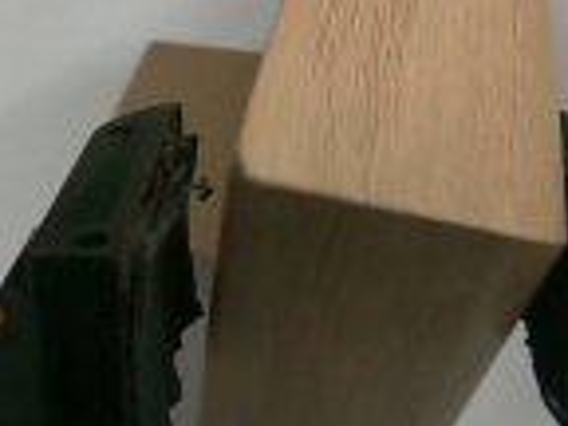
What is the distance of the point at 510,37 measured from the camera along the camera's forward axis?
88 millimetres

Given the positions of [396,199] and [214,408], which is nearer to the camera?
[396,199]

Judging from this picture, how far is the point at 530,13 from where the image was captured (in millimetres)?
91

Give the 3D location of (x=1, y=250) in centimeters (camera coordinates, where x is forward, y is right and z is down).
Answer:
(20.4, -6.7, 0.9)

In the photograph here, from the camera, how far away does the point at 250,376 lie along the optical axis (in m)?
0.09

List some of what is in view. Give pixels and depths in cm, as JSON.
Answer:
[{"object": "wooden block", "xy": [400, 167], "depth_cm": 7.5}]

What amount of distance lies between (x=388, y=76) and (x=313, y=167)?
0.01m

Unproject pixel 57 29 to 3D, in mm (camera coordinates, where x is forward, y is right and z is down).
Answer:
(257, -69, -56)

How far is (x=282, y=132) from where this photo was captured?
0.248 ft

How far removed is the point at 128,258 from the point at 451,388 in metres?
0.04

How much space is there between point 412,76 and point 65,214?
0.117ft

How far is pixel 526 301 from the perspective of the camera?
3.10 inches

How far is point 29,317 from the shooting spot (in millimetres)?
73

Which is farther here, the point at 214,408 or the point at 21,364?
the point at 214,408

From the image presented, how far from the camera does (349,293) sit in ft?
0.26

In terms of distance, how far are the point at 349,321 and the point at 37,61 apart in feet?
0.63

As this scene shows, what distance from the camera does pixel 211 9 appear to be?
0.27 m
